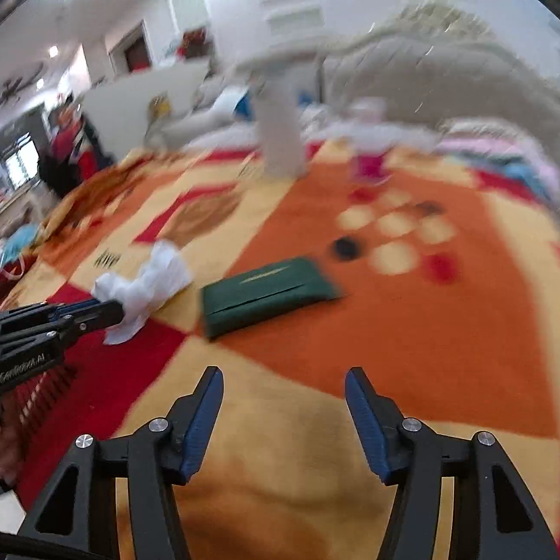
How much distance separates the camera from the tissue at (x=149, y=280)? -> 178 millimeters
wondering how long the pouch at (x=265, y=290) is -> 86 millimeters
